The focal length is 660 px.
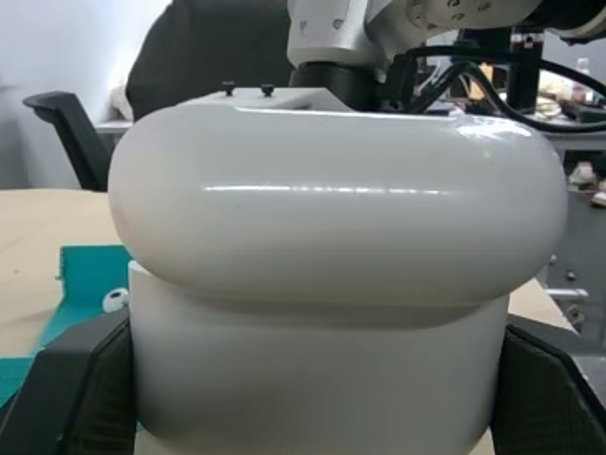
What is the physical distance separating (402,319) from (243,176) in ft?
0.08

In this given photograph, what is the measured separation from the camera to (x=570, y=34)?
1.207ft

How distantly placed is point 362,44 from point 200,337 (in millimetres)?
252

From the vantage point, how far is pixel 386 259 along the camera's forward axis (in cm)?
7.2

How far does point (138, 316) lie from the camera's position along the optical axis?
8.3 centimetres

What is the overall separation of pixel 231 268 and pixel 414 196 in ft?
0.07

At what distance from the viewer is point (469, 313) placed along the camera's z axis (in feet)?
0.26

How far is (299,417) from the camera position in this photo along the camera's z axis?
3.19 inches

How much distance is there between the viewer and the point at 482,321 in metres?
0.08

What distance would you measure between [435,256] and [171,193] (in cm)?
3.0

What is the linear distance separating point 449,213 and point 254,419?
0.115 feet

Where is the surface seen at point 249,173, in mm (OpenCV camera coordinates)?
(-6, -6, 72)

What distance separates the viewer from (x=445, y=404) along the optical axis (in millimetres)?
82

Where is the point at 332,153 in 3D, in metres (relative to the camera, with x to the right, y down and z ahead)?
(0.003, -0.008, 0.074)

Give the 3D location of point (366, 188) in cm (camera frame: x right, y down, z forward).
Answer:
(0.7, -0.4, 7.2)

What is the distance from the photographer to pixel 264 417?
0.265 feet

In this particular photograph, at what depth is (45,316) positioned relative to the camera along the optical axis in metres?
0.41

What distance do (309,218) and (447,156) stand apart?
1.7cm
